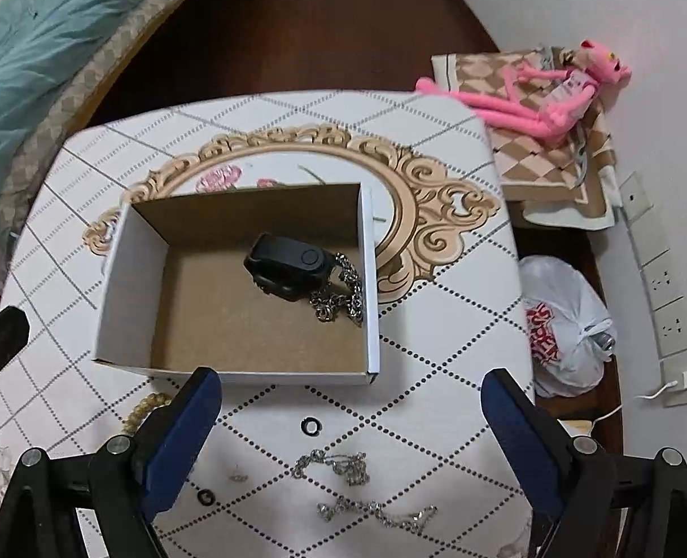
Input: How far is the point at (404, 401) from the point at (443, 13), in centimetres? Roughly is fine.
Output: Somewhere around 171 cm.
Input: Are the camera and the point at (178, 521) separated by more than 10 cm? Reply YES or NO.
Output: YES.
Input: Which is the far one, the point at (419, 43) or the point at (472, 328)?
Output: It would be the point at (419, 43).
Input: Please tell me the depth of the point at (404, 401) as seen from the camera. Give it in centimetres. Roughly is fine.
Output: Around 23 cm.
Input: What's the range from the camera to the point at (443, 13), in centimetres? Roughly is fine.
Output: It's roughly 122 cm from the lens.
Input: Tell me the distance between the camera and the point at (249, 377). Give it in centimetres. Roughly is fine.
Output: That's 18 cm.
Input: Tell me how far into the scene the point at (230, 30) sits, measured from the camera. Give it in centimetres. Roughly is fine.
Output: Roughly 121 cm.
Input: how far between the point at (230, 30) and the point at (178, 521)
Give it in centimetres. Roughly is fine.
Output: About 169 cm.
